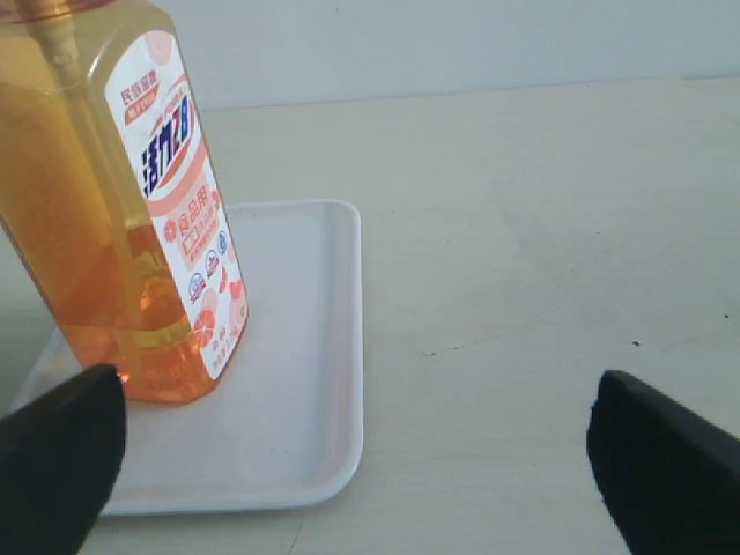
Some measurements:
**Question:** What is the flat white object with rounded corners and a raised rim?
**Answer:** A tray

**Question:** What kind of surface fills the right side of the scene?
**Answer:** A pale, flat tabletop with a few dark marks

**Question:** left or right of the gripper, the orange soap bottle located at (117,221)?
**Answer:** For alignment with the orange soap bottle located at (117,221), the direction of travel is left.

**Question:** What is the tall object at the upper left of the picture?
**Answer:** A bottle of orange liquid

